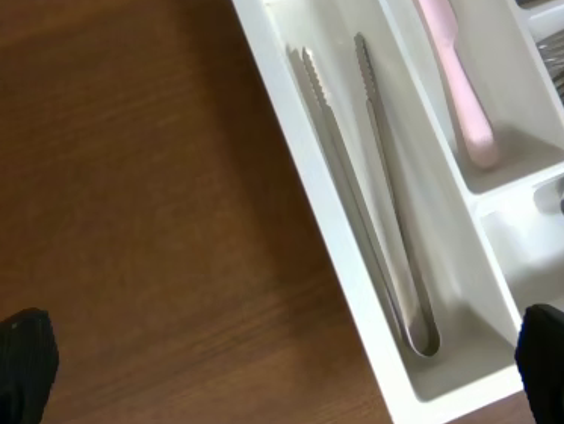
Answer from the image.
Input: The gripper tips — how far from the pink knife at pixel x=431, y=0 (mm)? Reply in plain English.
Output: From the fingertips, the distance to the pink knife at pixel x=431, y=0 comes to 334 mm.
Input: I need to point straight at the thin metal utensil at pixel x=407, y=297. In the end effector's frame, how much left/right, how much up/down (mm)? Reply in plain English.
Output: To line the gripper up with the thin metal utensil at pixel x=407, y=297 in its own frame, it should move 82 mm to the right and 164 mm down.
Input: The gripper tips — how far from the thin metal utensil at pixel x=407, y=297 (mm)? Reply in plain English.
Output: From the fingertips, the distance to the thin metal utensil at pixel x=407, y=297 comes to 266 mm.
